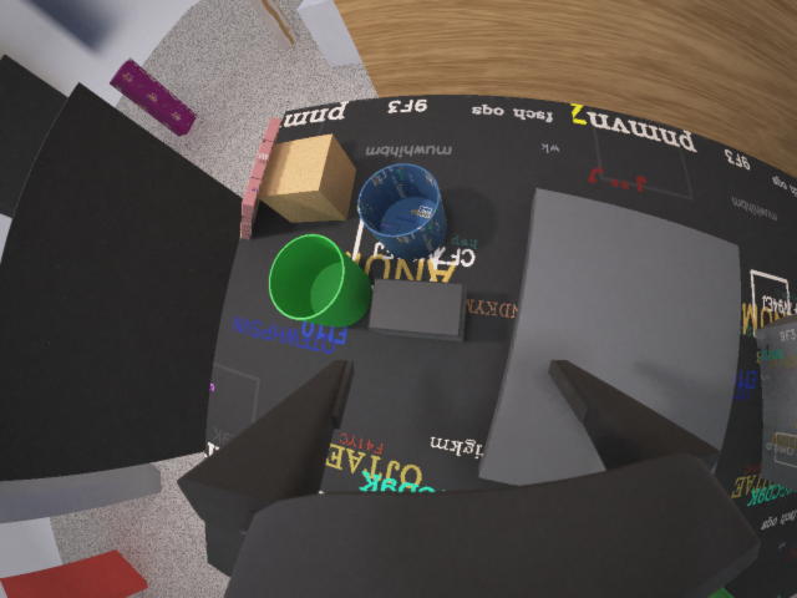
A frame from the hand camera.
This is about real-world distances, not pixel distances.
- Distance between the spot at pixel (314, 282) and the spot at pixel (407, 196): 110 mm
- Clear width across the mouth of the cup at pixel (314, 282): 58 mm
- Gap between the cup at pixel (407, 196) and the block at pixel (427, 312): 26 mm
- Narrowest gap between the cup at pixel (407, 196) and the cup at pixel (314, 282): 24 mm
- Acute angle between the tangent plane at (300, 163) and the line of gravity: 90°
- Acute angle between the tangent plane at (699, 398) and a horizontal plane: 0°
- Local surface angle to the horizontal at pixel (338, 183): 90°
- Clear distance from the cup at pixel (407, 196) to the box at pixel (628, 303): 66 mm
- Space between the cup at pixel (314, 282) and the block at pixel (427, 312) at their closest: 14 mm
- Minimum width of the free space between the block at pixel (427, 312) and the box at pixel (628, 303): 36 mm
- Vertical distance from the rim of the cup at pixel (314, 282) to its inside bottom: 57 mm
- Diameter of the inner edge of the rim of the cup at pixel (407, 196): 56 mm
